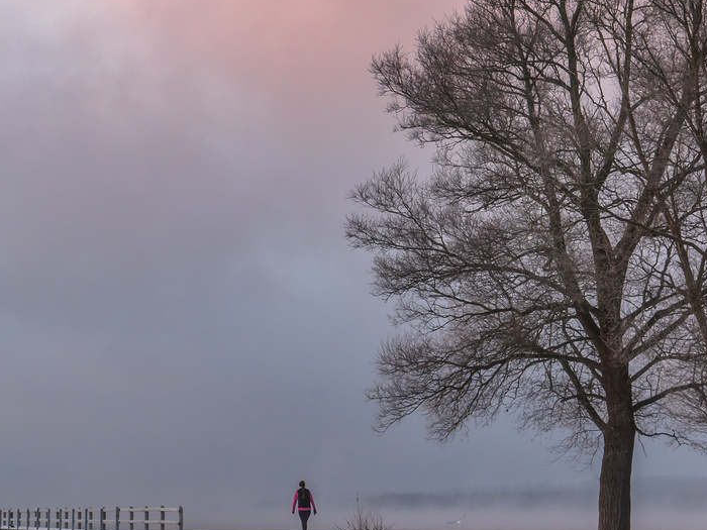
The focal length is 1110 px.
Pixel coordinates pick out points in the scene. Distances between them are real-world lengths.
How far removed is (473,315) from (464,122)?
3727 mm

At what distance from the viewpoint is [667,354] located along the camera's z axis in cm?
2061

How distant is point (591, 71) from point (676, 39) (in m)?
1.84

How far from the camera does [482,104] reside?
71.0 ft

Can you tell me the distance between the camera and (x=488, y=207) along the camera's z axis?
22088mm

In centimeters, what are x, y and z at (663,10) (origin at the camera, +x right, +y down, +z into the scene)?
(562, -466, 2045)

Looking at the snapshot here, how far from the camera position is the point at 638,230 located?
2054cm

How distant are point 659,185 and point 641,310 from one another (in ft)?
7.48

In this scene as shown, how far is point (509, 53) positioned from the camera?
859 inches

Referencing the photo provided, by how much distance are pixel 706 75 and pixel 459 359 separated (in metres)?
6.95

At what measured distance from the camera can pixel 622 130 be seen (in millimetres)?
21374

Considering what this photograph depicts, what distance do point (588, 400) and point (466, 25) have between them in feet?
25.3

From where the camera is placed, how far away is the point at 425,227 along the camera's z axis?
21.8m

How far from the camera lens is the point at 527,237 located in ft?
68.5

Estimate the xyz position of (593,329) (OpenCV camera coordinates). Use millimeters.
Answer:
(4458, 1167, 21505)

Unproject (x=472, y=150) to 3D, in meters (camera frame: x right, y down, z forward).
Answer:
(2.34, -2.29, 22.22)

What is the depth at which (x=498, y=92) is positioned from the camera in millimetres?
21829

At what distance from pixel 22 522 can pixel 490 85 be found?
42.6m
